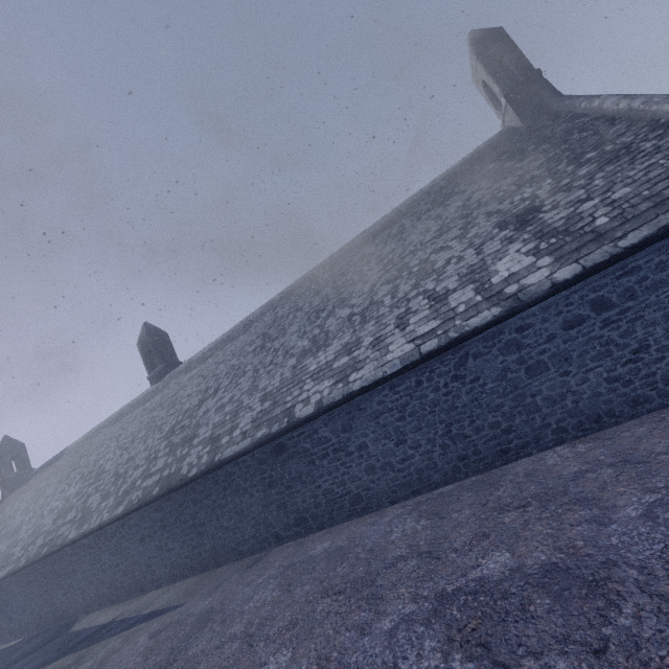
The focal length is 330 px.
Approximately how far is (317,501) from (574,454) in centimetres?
614

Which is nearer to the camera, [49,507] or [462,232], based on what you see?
[462,232]

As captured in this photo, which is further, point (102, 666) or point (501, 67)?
point (501, 67)

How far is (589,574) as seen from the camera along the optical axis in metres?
3.52

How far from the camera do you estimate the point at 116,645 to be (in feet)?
27.6

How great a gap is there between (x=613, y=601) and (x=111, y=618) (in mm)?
14493

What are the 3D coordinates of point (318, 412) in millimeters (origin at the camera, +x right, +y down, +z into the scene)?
(-427, 2052, 8812)

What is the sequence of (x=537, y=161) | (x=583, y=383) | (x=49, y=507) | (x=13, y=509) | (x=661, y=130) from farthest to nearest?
(x=13, y=509) > (x=49, y=507) > (x=537, y=161) > (x=661, y=130) > (x=583, y=383)

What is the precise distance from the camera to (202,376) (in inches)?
659

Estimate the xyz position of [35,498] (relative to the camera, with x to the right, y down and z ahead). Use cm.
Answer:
(-1877, 1026, 2097)

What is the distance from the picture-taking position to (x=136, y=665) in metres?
6.78

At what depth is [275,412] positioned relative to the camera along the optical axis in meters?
10.0

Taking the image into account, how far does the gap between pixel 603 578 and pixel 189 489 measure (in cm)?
1096

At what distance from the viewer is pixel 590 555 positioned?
3748mm

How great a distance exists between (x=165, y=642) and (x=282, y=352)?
26.3ft

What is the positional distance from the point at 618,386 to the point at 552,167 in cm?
628

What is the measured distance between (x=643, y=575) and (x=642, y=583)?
11 centimetres

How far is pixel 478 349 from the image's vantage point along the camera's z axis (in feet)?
24.2

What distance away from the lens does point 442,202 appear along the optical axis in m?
12.0

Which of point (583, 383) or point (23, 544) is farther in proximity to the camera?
point (23, 544)

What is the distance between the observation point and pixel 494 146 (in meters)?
12.3

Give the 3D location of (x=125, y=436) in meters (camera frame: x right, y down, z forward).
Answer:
(-11.31, 5.53, 18.14)

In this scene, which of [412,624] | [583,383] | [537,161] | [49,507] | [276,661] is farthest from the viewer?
[49,507]
